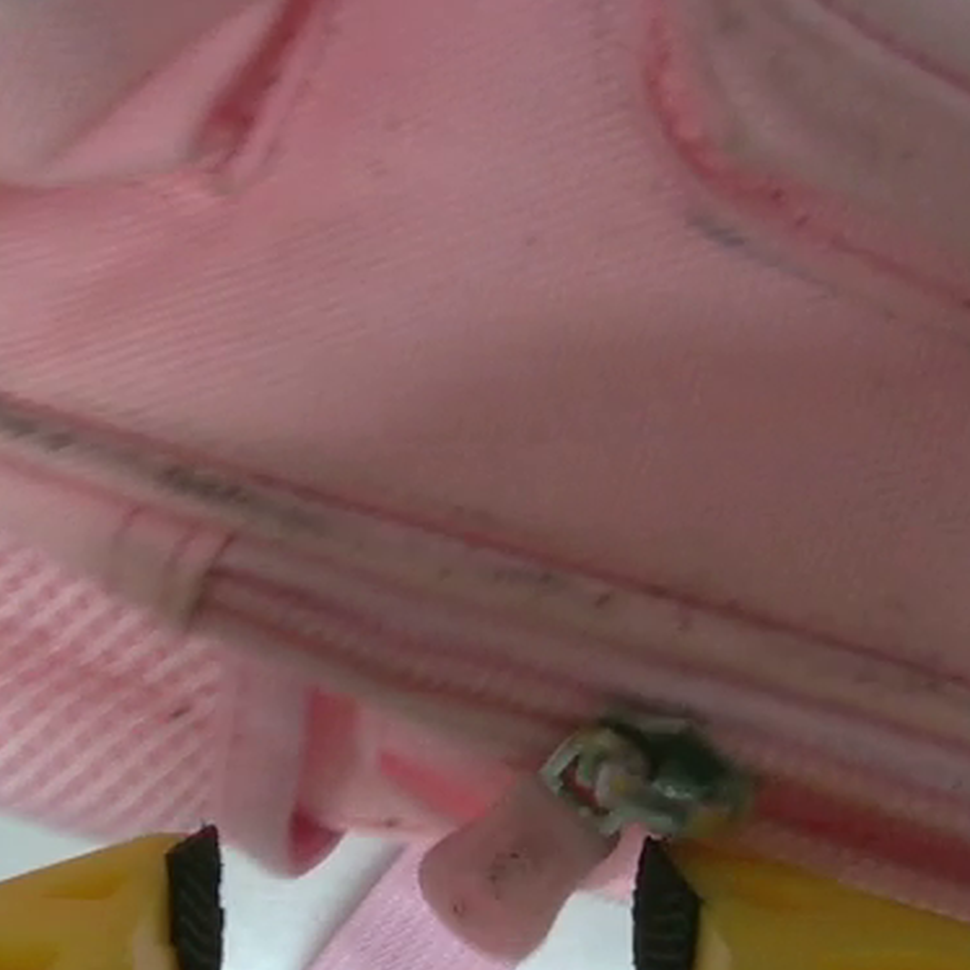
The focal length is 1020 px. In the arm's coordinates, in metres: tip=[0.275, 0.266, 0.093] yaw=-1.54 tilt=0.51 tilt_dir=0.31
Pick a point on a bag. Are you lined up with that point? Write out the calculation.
Bag: pixel (374, 346)
Going straight down, the gripper lands at: (432, 890)
Offset right in the image ≈ -0.003 m
Offset up in the image ≈ 0.047 m
Image right, in the arm's axes = (cos(yaw), sin(yaw)) = (cos(-1.54), sin(-1.54)) = (0.031, -1.000)
Image up, in the arm's axes = (-sin(yaw), cos(yaw)) = (1.000, 0.031)
Move = offset right × image right + offset up × image up = -0.003 × (0.031, -1.000) + 0.047 × (1.000, 0.031) = (0.047, 0.004) m
New position = tip + move = (0.275, 0.266) + (0.047, 0.004) = (0.322, 0.270) m
Distance to move = √(0.047² + 0.004²) = 0.047 m
Lined up (within 0.02 m)? 0.047 ≥ 0.02, so no
